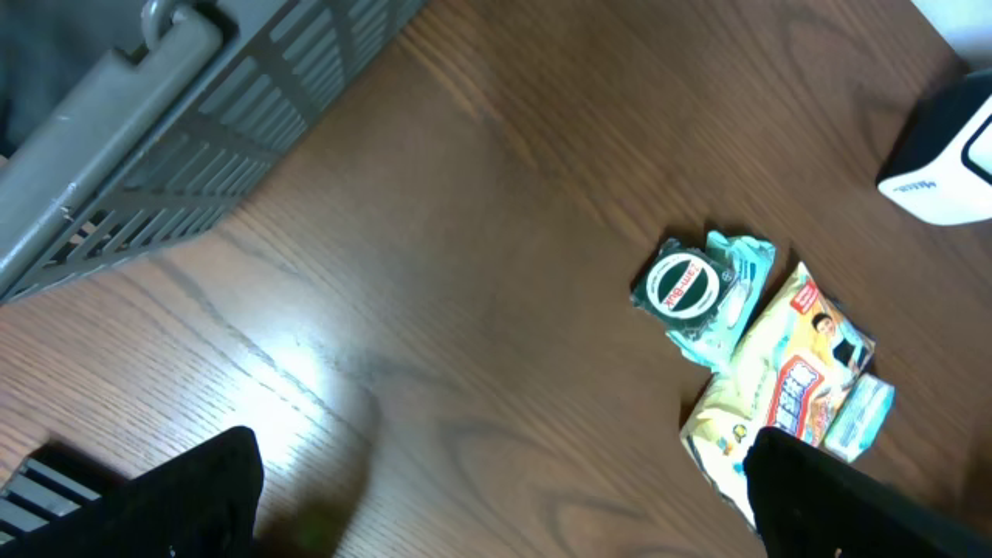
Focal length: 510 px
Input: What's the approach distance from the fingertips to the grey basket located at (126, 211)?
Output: About 0.114 meters
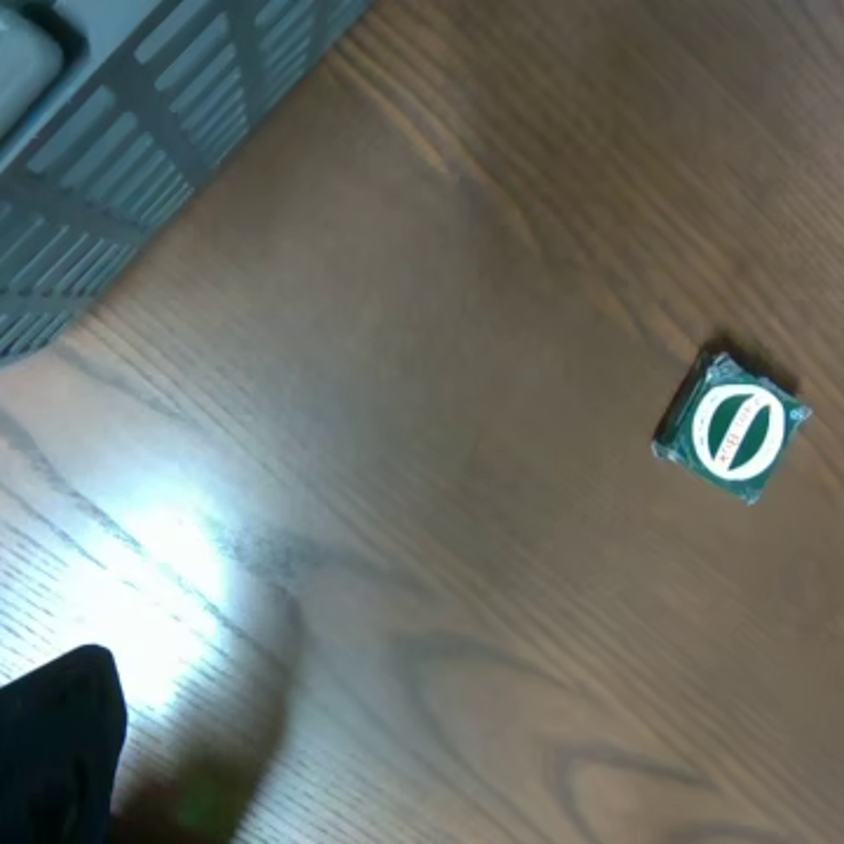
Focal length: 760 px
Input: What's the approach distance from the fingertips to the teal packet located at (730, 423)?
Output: About 0.300 meters
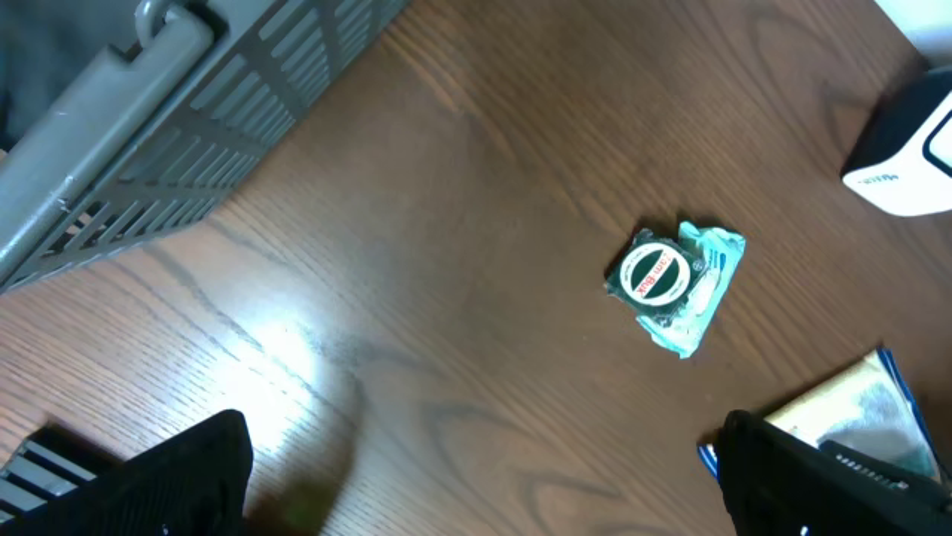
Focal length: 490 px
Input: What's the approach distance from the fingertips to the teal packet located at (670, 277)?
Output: About 0.295 meters
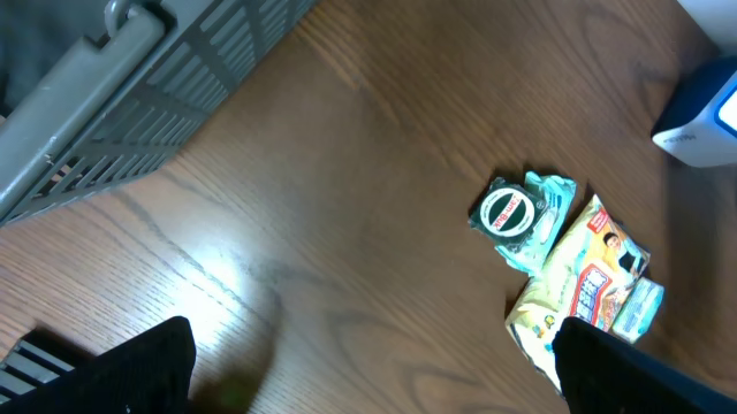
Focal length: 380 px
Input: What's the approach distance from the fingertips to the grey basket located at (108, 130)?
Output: About 0.109 meters
